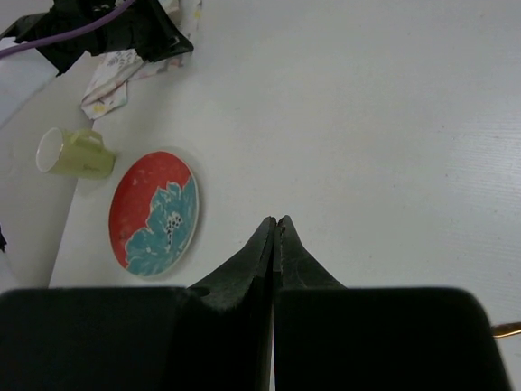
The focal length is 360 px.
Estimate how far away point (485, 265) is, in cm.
37.0
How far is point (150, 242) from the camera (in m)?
0.604
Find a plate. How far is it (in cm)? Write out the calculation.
Position in the image: (153, 215)
Endpoints: (133, 274), (173, 155)
Size in the image = √((173 − 133)² + (274 − 155)²) = 126 px
Real size ≈ 21.0 cm
Distance = focal length × real size / size in the image = 360 × 21.0 / 126 = 60.0 cm
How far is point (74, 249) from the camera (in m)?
0.716
